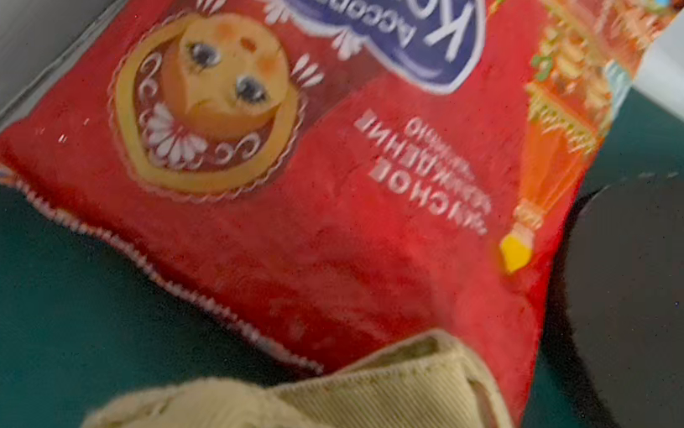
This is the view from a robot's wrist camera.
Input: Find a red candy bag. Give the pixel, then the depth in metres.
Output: (289, 108), 0.203 m
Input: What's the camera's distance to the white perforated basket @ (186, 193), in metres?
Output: can't see any white perforated basket
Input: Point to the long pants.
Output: not visible
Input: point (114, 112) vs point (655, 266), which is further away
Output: point (655, 266)
